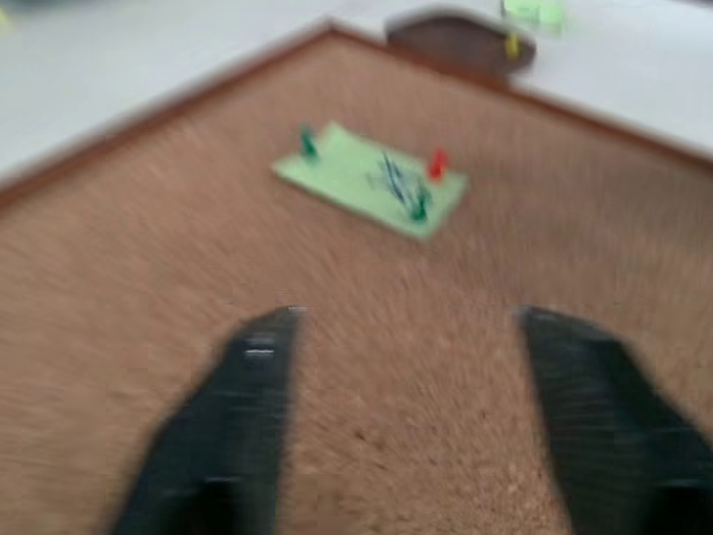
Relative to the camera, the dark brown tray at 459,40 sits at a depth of 37.2 cm.
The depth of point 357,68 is 32.0 cm.
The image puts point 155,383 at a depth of 15.2 cm.
